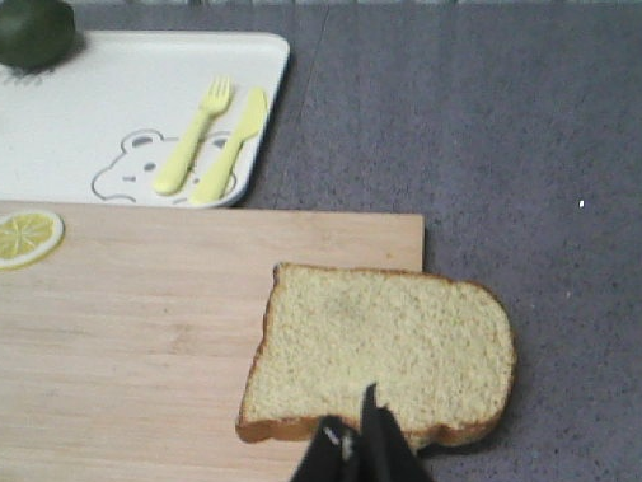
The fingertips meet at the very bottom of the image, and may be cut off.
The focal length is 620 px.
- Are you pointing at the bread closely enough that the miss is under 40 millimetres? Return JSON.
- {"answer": false}
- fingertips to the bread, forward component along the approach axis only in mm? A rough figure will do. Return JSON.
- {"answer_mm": 216}
